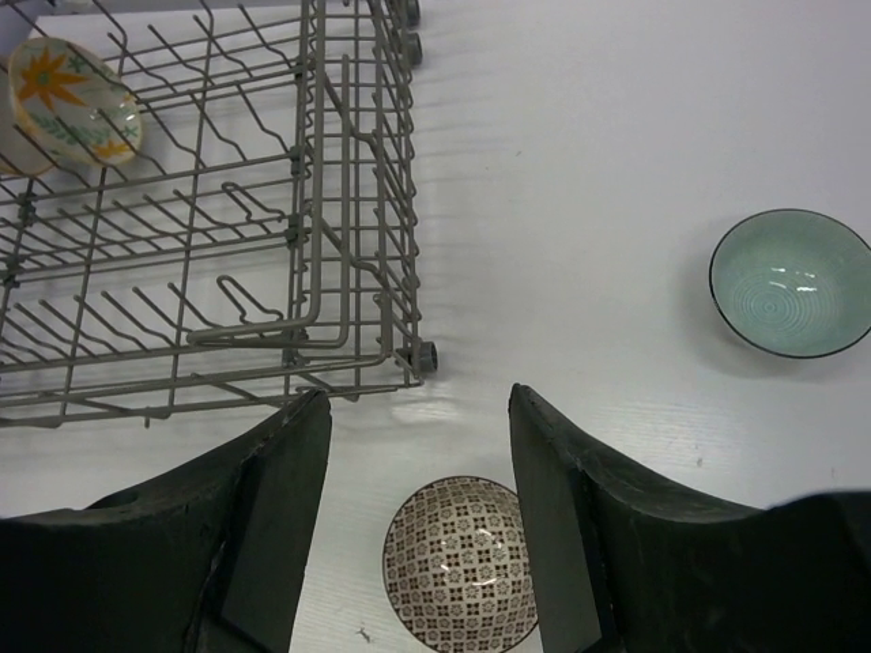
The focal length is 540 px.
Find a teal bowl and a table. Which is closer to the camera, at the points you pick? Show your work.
Teal bowl: at (791, 283), depth ≈ 40.8 cm
Table: at (585, 163), depth ≈ 49.0 cm
Compare the depths: 40.8 < 49.0
Answer: teal bowl
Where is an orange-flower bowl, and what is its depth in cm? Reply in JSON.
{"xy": [68, 98], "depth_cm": 53.2}
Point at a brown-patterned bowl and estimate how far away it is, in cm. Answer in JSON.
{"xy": [460, 565], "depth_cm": 40.6}
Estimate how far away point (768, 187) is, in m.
0.451
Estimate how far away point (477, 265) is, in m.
0.484
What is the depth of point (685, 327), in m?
0.434
